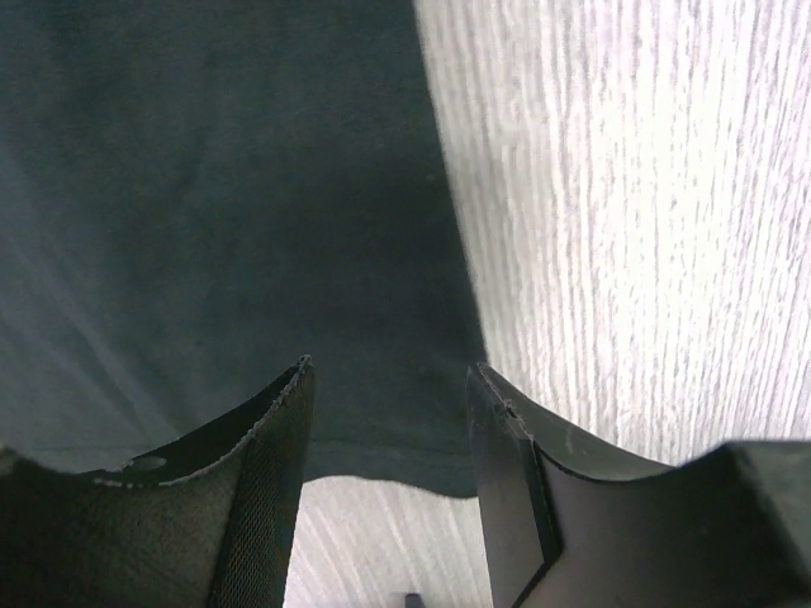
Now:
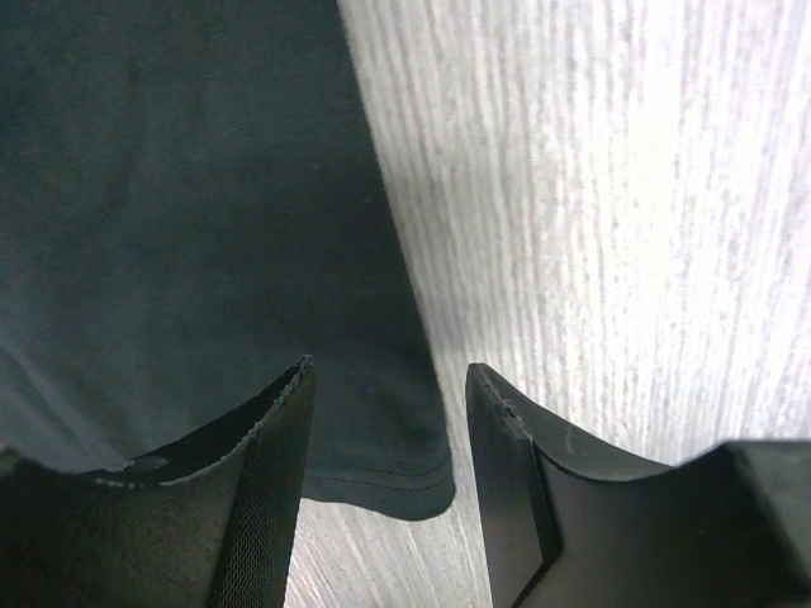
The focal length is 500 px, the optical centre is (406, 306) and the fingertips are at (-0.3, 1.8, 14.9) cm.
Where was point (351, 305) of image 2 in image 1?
[406, 284]
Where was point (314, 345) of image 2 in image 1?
[368, 324]
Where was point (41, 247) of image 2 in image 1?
[115, 225]
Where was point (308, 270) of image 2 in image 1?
[367, 249]
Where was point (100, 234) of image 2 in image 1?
[170, 213]
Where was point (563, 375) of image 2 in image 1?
[613, 356]
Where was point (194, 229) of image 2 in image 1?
[258, 209]
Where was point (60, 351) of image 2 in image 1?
[127, 327]
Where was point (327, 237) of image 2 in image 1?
[387, 216]
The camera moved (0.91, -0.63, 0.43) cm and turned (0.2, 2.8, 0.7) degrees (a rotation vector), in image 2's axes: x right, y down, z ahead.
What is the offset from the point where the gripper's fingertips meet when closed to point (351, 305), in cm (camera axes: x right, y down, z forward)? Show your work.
Match in image 1: (406, 284)
Lens distortion: small
Corrected for the turn = (406, 284) rotated by (-0.2, -2.8, -0.7) degrees = (381, 286)
Parallax in x = 381 − 351 = 30 px
Pixels from centre = 381 − 406 = -25 px
Depth = (focal length × move right − pixels from centre × move ahead) ÷ parallax = (500 × 0.91 − (-25) × 0.43) ÷ 30 = (455 − (-10.75)) ÷ 30 = 465.75 ÷ 30 = 15.5 cm
Right of the camera = (x − centre x) × depth ÷ focal length = (351 − 406) × 15.5 ÷ 500 = -1.7 cm
Down from the camera = (y − centre y) × depth ÷ focal length = (305 − 306) × 15.5 ÷ 500 = 0.0 cm
From the fingertips = (right, down, depth) − fingertips = (-1.7, 0.0, 15.5) − (-0.3, 1.8, 14.9) = (-1.4, -1.8, 0.6) cm
Would closing now pinch that exact spot? no
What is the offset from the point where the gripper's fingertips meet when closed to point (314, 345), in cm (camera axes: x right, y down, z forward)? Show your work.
Match in image 1: (368, 324)
Lens distortion: small
Corrected for the turn = (368, 324) rotated by (-0.2, -2.8, -0.7) degrees = (344, 326)
Parallax in x = 344 − 314 = 30 px
Pixels from centre = 344 − 406 = -62 px
Depth = (focal length × move right − pixels from centre × move ahead) ÷ parallax = (500 × 0.91 − (-62) × 0.43) ÷ 30 = (455 − (-26.66)) ÷ 30 = 481.66 ÷ 30 = 16.1 cm
Right of the camera = (x − centre x) × depth ÷ focal length = (314 − 406) × 16.1 ÷ 500 = -3.0 cm
Down from the camera = (y − centre y) × depth ÷ focal length = (345 − 306) × 16.1 ÷ 500 = 1.3 cm
From the fingertips = (right, down, depth) − fingertips = (-3.0, 1.3, 16.1) − (-0.3, 1.8, 14.9) = (-2.7, -0.5, 1.2) cm
Would closing now pinch that exact spot? maybe
